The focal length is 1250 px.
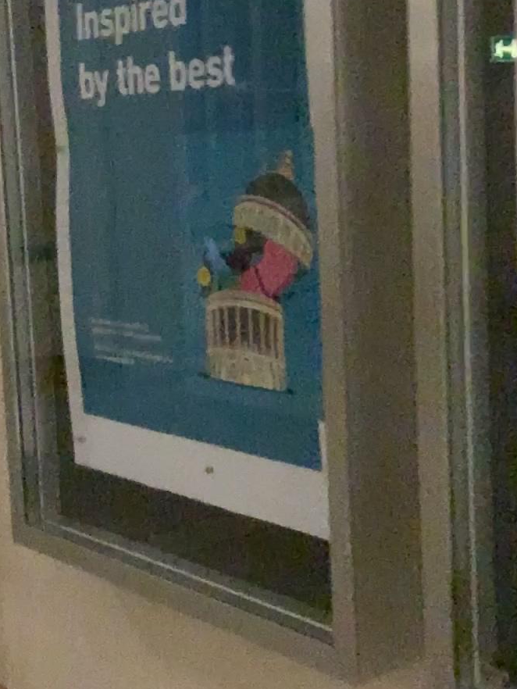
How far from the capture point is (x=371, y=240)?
1.95 meters

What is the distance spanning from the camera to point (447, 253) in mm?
1816

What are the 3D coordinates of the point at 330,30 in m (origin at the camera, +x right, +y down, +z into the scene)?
(0.12, -0.50, 1.98)

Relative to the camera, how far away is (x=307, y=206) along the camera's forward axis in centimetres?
208

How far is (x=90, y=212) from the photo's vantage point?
8.41ft

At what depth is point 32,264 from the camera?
8.86ft

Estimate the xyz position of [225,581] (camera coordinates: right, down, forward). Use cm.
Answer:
(-6, 43, 232)

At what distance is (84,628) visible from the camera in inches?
117

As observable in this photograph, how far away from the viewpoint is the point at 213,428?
2.37 meters

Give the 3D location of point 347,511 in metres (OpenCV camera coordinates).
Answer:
(0.15, 0.27, 2.04)

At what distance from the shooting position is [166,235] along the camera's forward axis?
2.40m

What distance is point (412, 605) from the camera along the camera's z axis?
196cm
